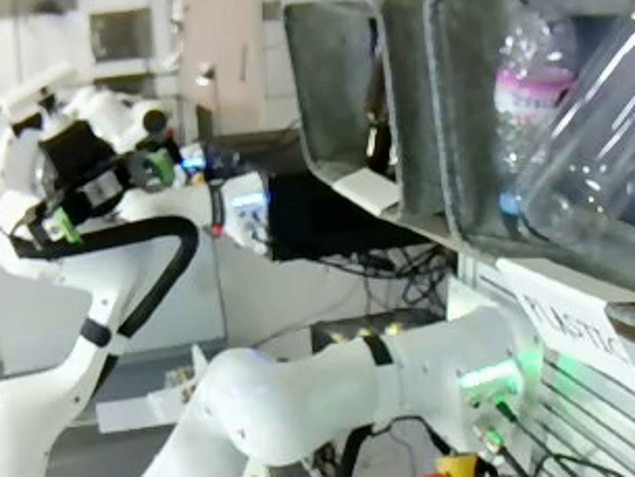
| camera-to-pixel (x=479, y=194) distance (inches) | 25.2 |
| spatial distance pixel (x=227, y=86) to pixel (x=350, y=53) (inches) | 50.5 |
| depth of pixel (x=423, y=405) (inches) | 37.2 |
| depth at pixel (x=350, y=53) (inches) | 37.0 |
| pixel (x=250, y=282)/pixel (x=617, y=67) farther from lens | pixel (x=250, y=282) |
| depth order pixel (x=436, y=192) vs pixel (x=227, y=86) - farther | pixel (x=227, y=86) |
